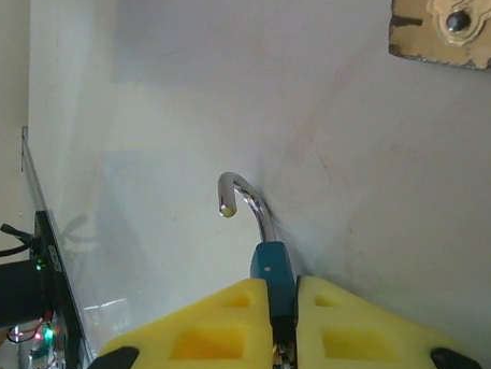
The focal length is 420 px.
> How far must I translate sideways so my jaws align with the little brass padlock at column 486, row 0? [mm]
right by 28
